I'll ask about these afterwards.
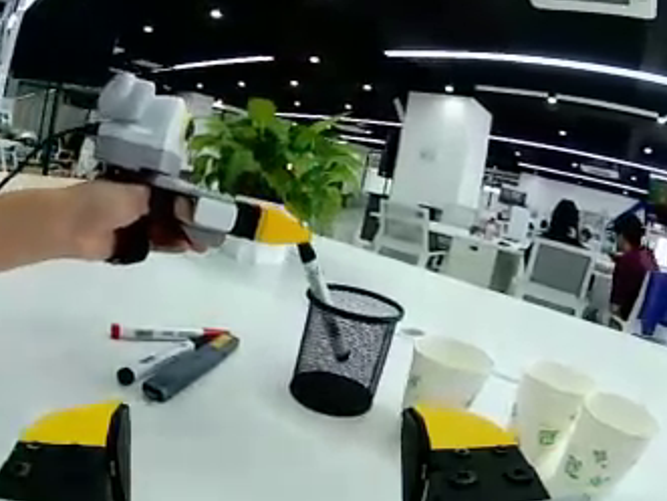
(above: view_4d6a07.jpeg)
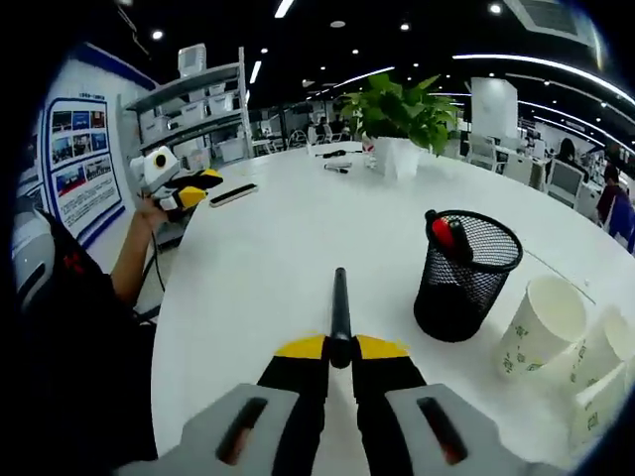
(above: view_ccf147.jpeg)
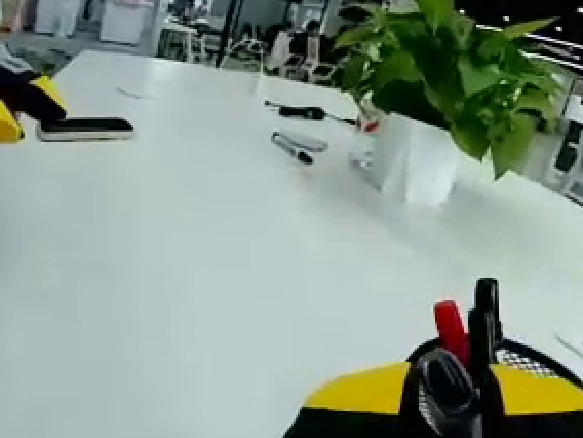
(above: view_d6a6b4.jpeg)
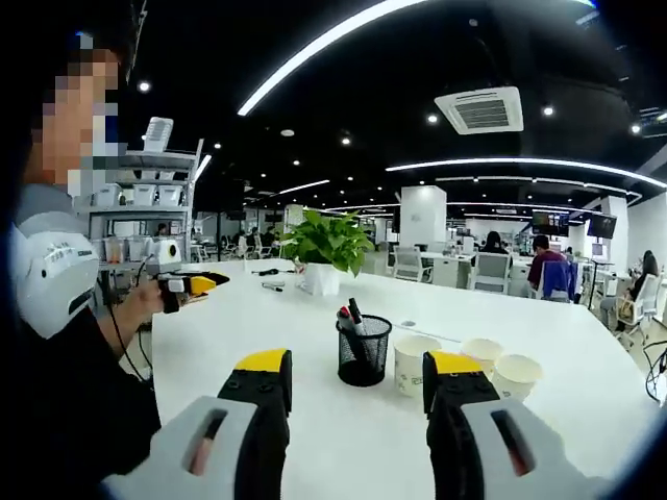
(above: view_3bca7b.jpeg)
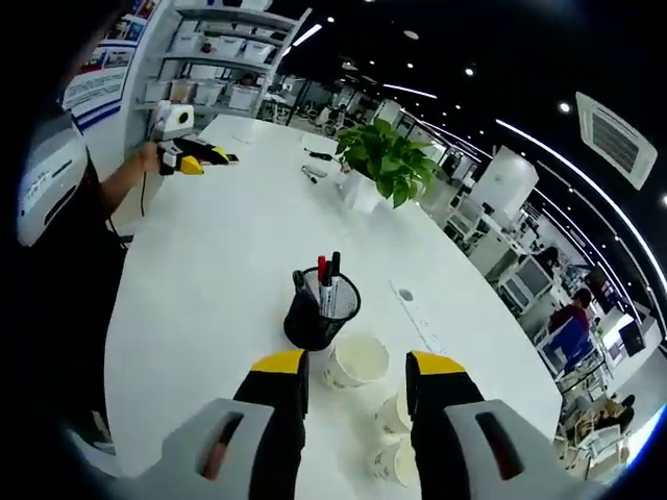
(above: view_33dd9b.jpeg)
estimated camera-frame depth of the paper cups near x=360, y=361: 241 millimeters.
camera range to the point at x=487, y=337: 527 millimeters.
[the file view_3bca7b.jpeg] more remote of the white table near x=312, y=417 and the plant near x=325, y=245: The plant.
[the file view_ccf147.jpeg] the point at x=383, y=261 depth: 280 millimeters.
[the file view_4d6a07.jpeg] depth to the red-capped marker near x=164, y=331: 424 millimeters.
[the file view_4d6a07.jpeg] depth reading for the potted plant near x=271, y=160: 784 millimeters.
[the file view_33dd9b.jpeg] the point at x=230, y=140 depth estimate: 812 millimeters.
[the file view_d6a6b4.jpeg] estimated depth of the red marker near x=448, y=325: 167 millimeters.
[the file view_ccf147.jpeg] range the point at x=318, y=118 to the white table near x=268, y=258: 6083 millimeters.
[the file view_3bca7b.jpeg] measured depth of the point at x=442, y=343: 451 millimeters.
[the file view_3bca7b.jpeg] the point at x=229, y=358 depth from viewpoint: 337 millimeters.
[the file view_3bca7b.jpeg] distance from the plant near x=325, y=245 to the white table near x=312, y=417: 611 millimeters.
